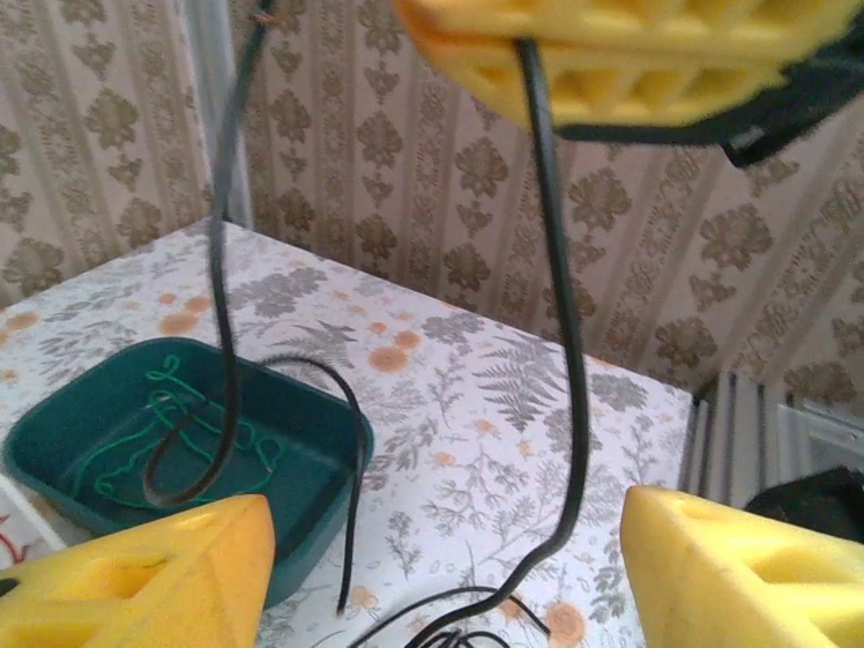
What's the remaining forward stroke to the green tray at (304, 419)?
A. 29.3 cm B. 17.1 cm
A
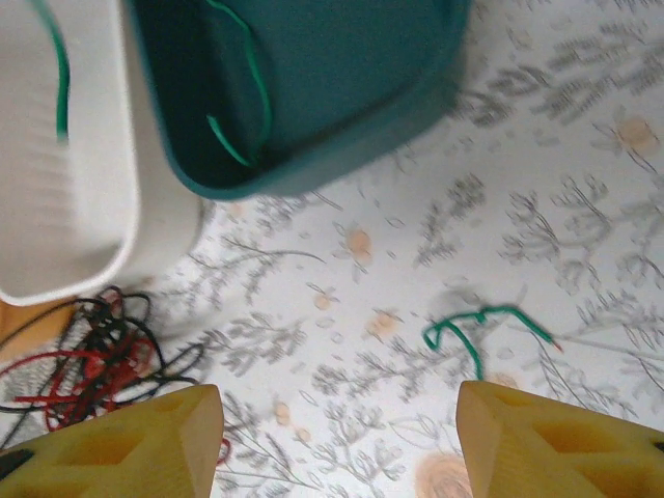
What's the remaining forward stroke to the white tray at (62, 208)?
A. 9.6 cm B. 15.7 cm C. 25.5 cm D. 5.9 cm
C
